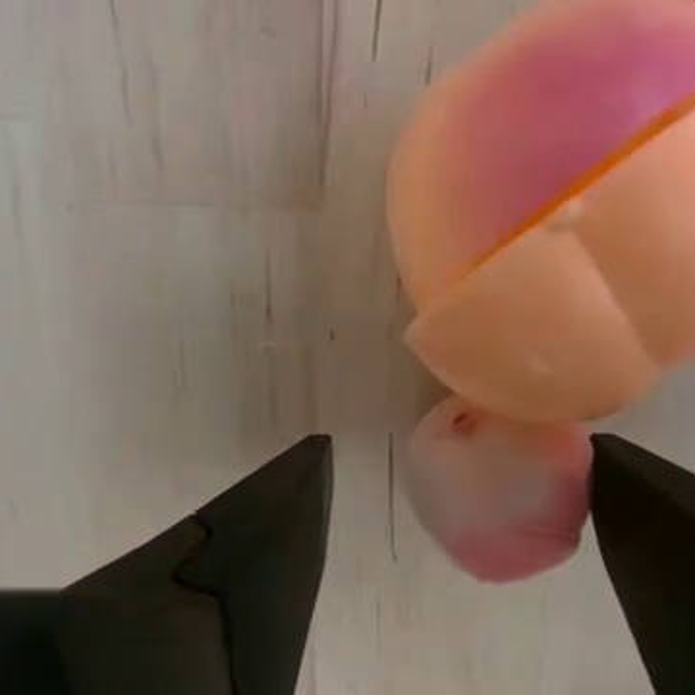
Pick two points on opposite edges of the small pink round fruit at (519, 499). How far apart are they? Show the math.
Actual size ≈ 3.0 cm
Edges: (405, 473), (585, 515)
Size in pixels = √((585 - 405)² + (515 - 473)²) = 185 px
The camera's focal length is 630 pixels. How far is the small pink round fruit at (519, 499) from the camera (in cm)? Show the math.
Distance from the camera = focal length × actual size / size in pixels = 630 × 3.0 / 185 = 10.2 cm
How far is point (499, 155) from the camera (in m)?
0.070
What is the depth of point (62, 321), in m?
0.109
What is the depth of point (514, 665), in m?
0.131
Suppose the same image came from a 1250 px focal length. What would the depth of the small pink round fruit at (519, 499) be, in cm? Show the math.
Distance from the camera = focal length × actual size / size in pixels = 1250 × 3.0 / 185 = 20.3 cm
